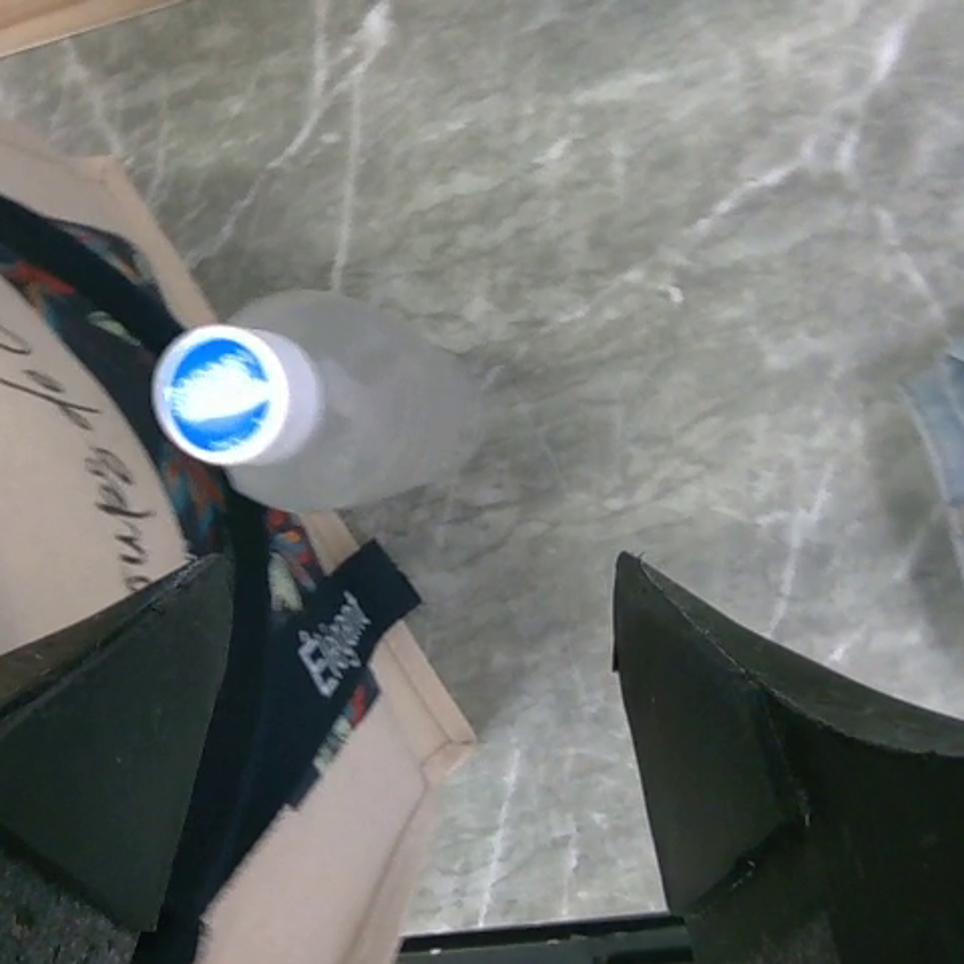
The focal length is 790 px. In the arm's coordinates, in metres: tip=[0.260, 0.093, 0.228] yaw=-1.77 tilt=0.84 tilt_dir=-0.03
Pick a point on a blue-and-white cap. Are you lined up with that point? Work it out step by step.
Blue-and-white cap: at (235, 390)
Spot straight below the gripper: (527, 493)
Offset right in the image ≈ -0.042 m
Offset up in the image ≈ 0.036 m
Image right, in the arm's axes = (cos(yaw), sin(yaw)) = (cos(-1.77), sin(-1.77)) = (-0.198, -0.980)
Image up, in the arm's axes = (-sin(yaw), cos(yaw)) = (0.980, -0.198)
Move = offset right · image right + offset up · image up = -0.042 · (-0.198, -0.980) + 0.036 · (0.980, -0.198) = (0.044, 0.034) m
Target = tip + move = (0.260, 0.093) + (0.044, 0.034) = (0.304, 0.127) m
Length of the move = √(0.044² + 0.034²) = 0.056 m
Lined up (within 0.02 m)? 0.056 ≥ 0.02, so no
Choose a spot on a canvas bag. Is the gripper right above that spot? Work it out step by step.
Canvas bag: at (360, 922)
Spot straight below the gripper: (527, 493)
Offset right in the image ≈ -0.037 m
Offset up in the image ≈ -0.123 m
Image right, in the arm's axes = (cos(yaw), sin(yaw)) = (cos(-1.77), sin(-1.77)) = (-0.198, -0.980)
Image up, in the arm's axes = (-sin(yaw), cos(yaw)) = (0.980, -0.198)
Move = offset right · image right + offset up · image up = -0.037 · (-0.198, -0.980) + (-0.123) · (0.980, -0.198) = (-0.113, 0.061) m
Target = tip + move = (0.260, 0.093) + (-0.113, 0.061) = (0.147, 0.154) m
Length of the move = √((-0.113)² + 0.061²) = 0.128 m
Lined up (within 0.02 m)? 0.128 ≥ 0.02, so no
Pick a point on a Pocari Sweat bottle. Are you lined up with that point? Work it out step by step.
Pocari Sweat bottle: at (324, 406)
Spot straight below the gripper: (527, 493)
Offset right in the image ≈ -0.030 m
Offset up in the image ≈ 0.034 m
Image right, in the arm's axes = (cos(yaw), sin(yaw)) = (cos(-1.77), sin(-1.77)) = (-0.198, -0.980)
Image up, in the arm's axes = (-sin(yaw), cos(yaw)) = (0.980, -0.198)
Move = offset right · image right + offset up · image up = -0.030 · (-0.198, -0.980) + 0.034 · (0.980, -0.198) = (0.039, 0.023) m
Target = tip + move = (0.260, 0.093) + (0.039, 0.023) = (0.299, 0.116) m
Length of the move = √(0.039² + 0.023²) = 0.045 m
Lined up (within 0.02 m)? 0.045 ≥ 0.02, so no
